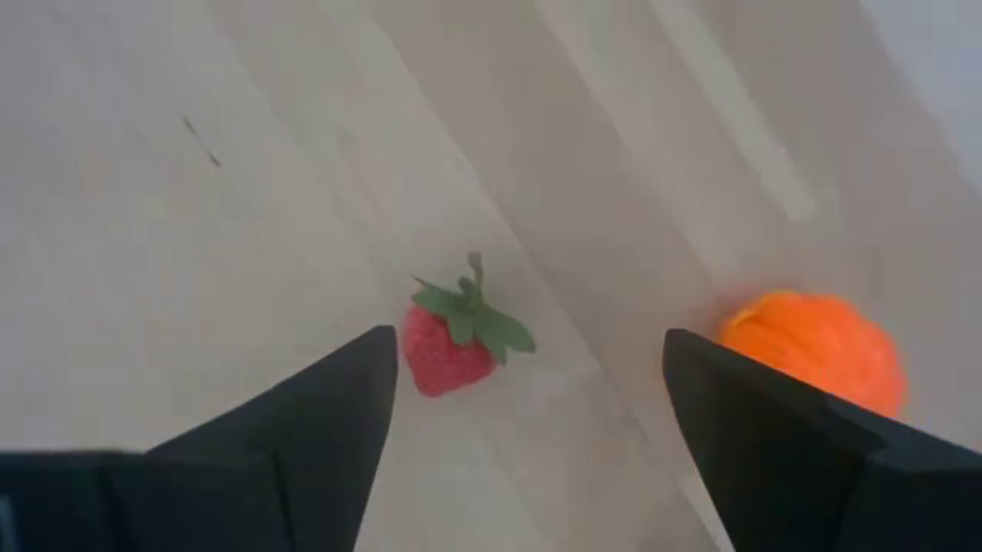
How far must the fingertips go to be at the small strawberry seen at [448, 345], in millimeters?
52mm

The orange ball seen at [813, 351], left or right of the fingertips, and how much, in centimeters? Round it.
right: 8cm

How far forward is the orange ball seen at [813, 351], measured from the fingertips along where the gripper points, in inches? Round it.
1in

